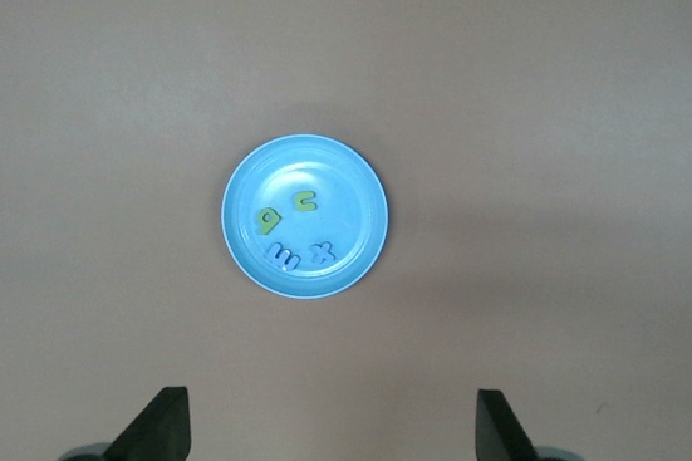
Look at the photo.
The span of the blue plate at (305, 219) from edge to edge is 20.1 centimetres.
